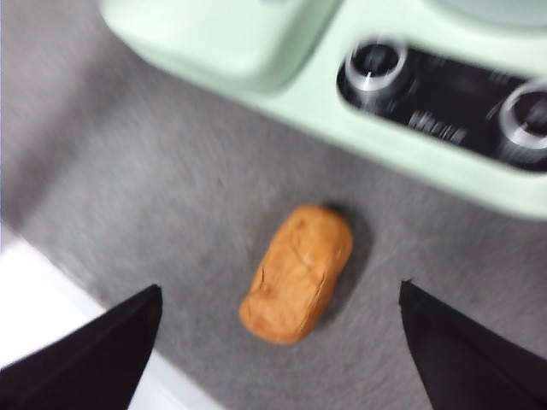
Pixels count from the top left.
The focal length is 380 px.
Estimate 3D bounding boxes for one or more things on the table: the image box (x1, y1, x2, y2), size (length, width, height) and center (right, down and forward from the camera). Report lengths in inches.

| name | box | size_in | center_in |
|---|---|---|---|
| orange bread roll toy | [239, 206, 353, 344] | [3.4, 1.7, 1.9] | [0.8, 1.8, 9.9] |

